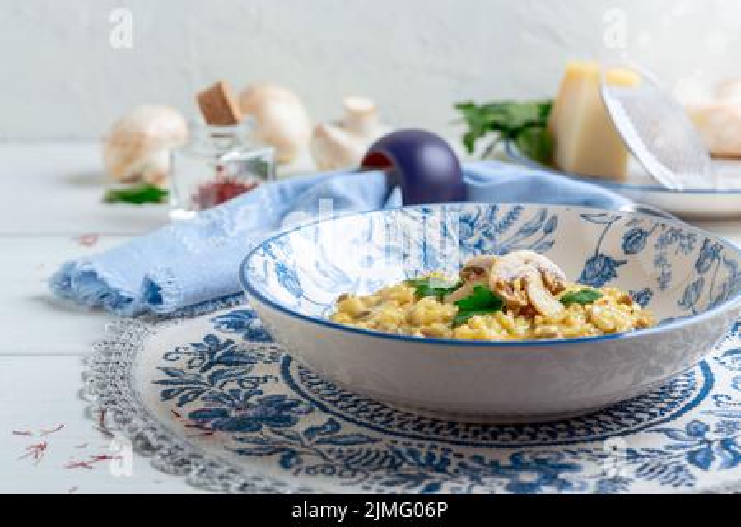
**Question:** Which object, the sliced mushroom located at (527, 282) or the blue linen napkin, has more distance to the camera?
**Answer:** The blue linen napkin.

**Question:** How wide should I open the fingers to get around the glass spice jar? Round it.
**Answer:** About 5 centimeters.

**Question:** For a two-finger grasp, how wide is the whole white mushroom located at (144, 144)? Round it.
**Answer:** About 4 centimeters.

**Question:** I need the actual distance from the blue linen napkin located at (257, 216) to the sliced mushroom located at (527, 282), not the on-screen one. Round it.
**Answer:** About 24 centimeters.

